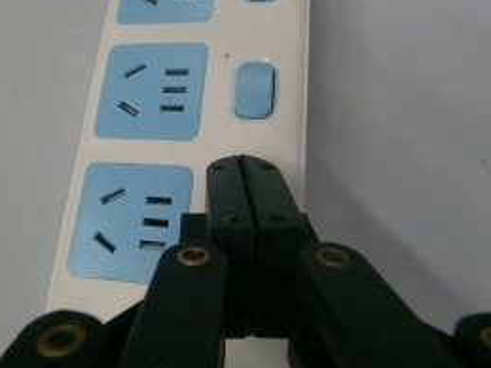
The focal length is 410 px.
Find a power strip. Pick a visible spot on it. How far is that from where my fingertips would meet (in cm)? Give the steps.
Where the fingertips would meet: at (229, 183), depth ≈ 11.2 cm
Power strip: at (198, 97), depth ≈ 12.6 cm
Forward = object depth - fingertip depth = 12.6 - 11.2 = 1.4 cm
Right of the fingertips ≈ -0.8 cm
Down from the fingertips ≈ -2.5 cm
Straight-line distance = √(forward² + right² + down²) = √(1.4² + (-0.8)² + (-2.5)²) = 3.0 cm
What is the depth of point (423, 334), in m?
0.053
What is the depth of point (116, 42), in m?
0.140
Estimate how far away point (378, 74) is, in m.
0.147
